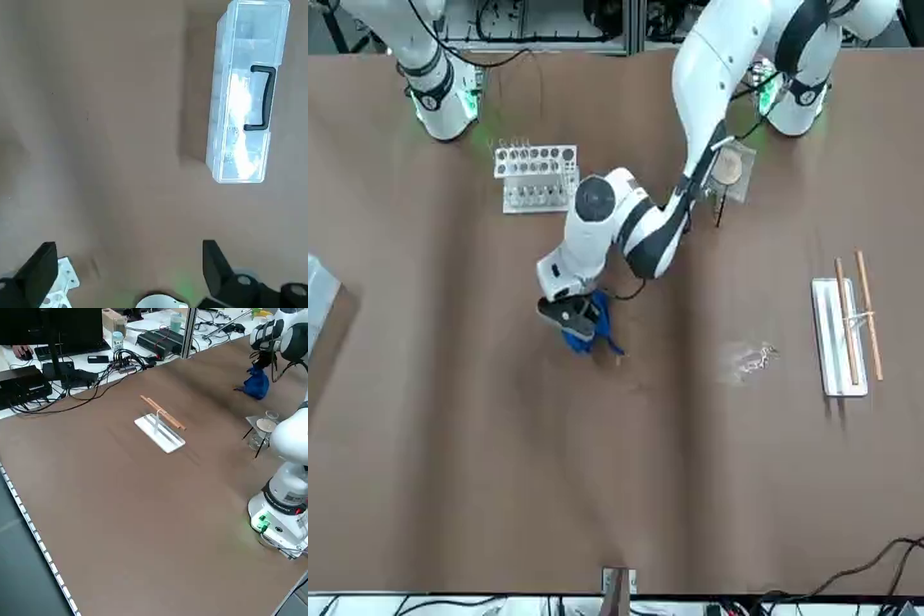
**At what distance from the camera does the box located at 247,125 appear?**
19.8 inches

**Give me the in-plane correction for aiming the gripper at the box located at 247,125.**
8.4 inches to the right / 2.9 inches up

